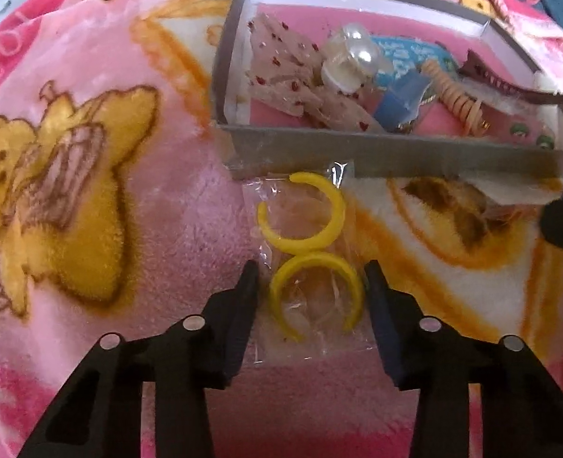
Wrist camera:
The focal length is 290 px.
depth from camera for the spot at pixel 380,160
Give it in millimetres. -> 132 mm
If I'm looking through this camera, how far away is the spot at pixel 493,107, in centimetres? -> 14.5 cm
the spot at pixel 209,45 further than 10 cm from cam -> yes
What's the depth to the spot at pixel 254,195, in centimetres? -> 13.5 cm
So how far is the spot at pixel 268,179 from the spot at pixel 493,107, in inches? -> 6.3 in
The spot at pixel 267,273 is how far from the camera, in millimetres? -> 117 mm
